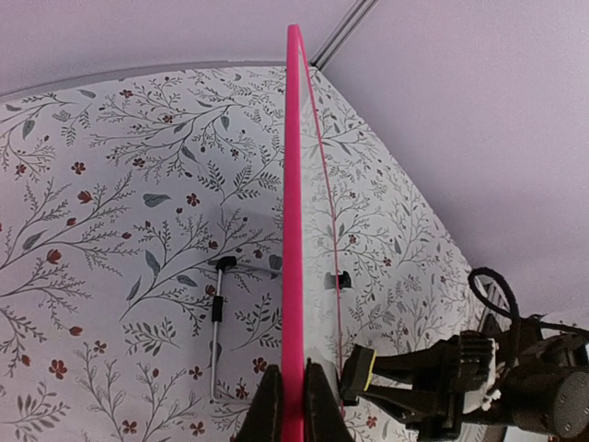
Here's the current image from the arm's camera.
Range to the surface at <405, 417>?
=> Approx. 23.4 cm
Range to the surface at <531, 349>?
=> Approx. 26.3 cm
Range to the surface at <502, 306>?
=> Approx. 65.0 cm
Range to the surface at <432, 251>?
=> Approx. 57.8 cm
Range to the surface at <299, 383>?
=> Approx. 8.1 cm
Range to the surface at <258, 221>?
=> Approx. 39.2 cm
